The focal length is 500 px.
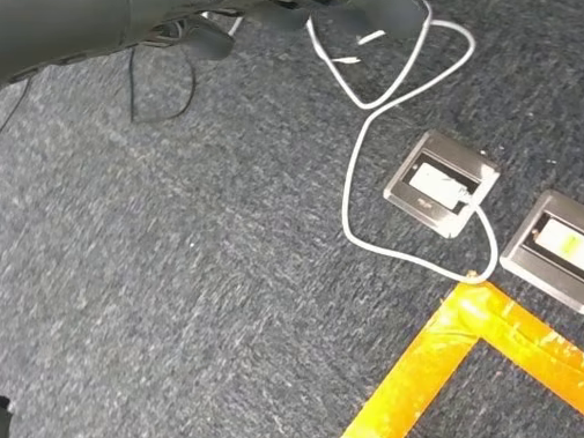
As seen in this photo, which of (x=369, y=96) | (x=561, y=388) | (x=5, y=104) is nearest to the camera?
(x=561, y=388)

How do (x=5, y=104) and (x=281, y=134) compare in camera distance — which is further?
(x=5, y=104)

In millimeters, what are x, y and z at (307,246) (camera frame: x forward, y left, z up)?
(763, -23, -42)

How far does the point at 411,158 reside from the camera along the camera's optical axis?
0.740 m

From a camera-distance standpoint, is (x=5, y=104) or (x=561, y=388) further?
(x=5, y=104)

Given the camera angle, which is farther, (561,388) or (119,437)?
(119,437)

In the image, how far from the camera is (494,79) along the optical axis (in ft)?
2.382

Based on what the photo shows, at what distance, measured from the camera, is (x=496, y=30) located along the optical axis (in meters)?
0.742

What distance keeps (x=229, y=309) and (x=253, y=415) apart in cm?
16.0

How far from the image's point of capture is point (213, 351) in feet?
2.552

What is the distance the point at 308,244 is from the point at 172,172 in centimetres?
28.7

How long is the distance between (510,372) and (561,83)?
406 mm

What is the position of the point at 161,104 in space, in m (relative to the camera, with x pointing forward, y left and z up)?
(0.927, 0.243, 0.213)

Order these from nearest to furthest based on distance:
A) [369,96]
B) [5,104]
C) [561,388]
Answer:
[561,388]
[369,96]
[5,104]

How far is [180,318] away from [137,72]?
0.489m

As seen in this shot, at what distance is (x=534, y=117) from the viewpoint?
27.33 inches

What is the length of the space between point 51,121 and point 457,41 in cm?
79.0

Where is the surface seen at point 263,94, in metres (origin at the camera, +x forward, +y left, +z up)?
(0.857, 0.050, 0.215)

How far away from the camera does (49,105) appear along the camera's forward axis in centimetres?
102.9

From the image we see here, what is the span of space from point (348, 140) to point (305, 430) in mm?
434

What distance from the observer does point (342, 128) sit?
2.592ft

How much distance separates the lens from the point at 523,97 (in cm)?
70.5

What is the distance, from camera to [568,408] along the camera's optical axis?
60.0 cm
